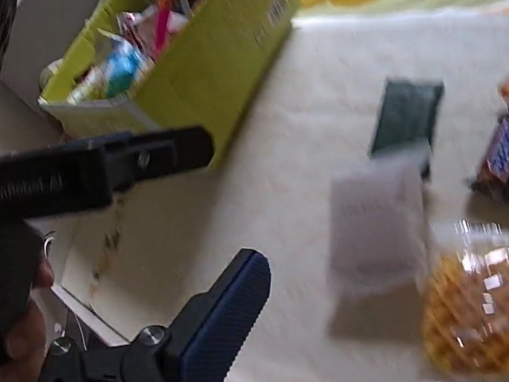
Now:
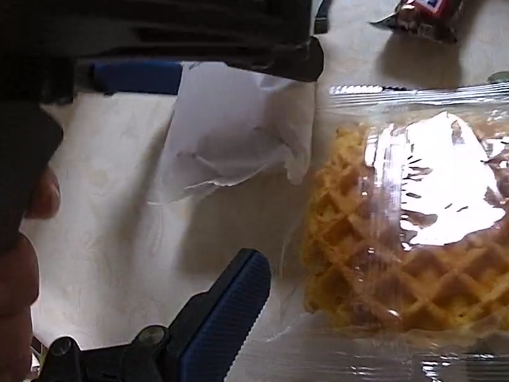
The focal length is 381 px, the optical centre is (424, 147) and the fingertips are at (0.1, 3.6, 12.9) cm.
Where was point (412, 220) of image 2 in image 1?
[486, 313]
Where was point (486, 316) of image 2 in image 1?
out of view
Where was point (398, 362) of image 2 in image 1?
out of view
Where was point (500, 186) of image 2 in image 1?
out of view
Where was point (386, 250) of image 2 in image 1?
[472, 329]
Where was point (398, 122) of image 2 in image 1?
[480, 252]
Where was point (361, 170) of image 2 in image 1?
[457, 283]
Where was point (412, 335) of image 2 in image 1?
[483, 374]
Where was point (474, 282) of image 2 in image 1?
out of view
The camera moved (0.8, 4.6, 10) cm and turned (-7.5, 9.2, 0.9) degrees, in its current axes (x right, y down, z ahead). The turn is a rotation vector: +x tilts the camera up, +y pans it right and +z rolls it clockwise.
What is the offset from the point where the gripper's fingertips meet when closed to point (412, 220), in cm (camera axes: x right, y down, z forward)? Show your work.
In image 1: (486, 313)
Lens distortion: too large to triangulate
Estimated depth ~ 12.5 cm
Right of the camera = (x - centre x) * depth / focal length = (412 - 424) * 12.5 / 381 = -0.4 cm
Down from the camera = (y - centre y) * depth / focal length = (220 - 147) * 12.5 / 381 = 2.4 cm
From the fingertips = (right, down, depth) - fingertips = (-0.4, 2.4, 12.5) - (0.1, 3.6, 12.9) = (-0.5, -1.2, -0.4) cm
If I closed now, would that point be between the fingertips? maybe
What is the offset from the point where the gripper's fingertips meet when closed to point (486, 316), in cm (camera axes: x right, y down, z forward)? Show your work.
In image 1: out of view, so can't triangulate
Estimated depth ~ 11.2 cm
Right of the camera ~ 2.0 cm
Down from the camera ~ 5.4 cm
From the fingertips = (right, down, depth) - fingertips = (2.0, 5.4, 11.2) - (0.1, 3.6, 12.9) = (1.9, 1.8, -1.7) cm
If I closed now, would that point be between the fingertips? maybe
